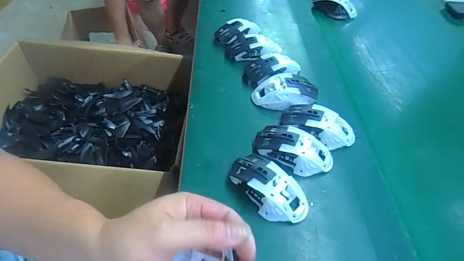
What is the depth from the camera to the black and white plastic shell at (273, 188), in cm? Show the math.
Edges: (241, 157), (299, 223)
Physical size parallel to the image plane: about 12.0 cm
Apparent size = sqrt((299 - 241)^2 + (223 - 157)^2) = 88 px
Focal length: about 270 px
Distance = focal length * physical size / apparent size = 270 * 12.0 / 88 = 36.8 cm
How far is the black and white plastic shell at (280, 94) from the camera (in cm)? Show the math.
Edges: (251, 100), (314, 85)
Physical size parallel to the image plane: about 11.9 cm
Apparent size = sqrt((314 - 251)^2 + (100 - 85)^2) = 65 px
Distance = focal length * physical size / apparent size = 270 * 11.9 / 65 = 49.4 cm
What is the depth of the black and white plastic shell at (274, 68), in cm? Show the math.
Edges: (242, 80), (297, 62)
Physical size parallel to the image plane: about 11.3 cm
Apparent size = sqrt((297 - 242)^2 + (80 - 62)^2) = 58 px
Distance = focal length * physical size / apparent size = 270 * 11.3 / 58 = 52.6 cm
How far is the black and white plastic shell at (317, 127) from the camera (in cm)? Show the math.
Edges: (286, 109), (354, 143)
Physical size parallel to the image plane: about 12.3 cm
Apparent size = sqrt((354 - 286)^2 + (143 - 109)^2) = 76 px
Distance = focal length * physical size / apparent size = 270 * 12.3 / 76 = 43.7 cm
